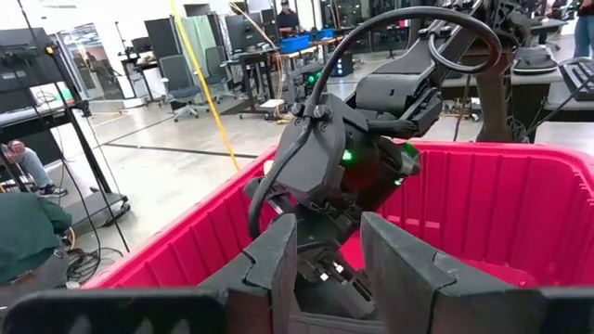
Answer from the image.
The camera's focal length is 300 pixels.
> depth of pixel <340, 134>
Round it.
Around 0.2 m.
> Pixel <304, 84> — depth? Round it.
Around 4.8 m.
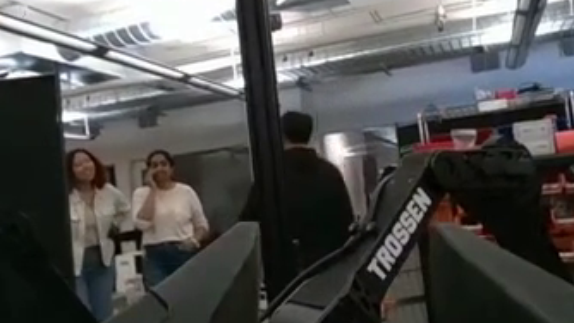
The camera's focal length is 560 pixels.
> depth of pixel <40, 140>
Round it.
Around 1.9 m.
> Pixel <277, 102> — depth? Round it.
Around 0.7 m.
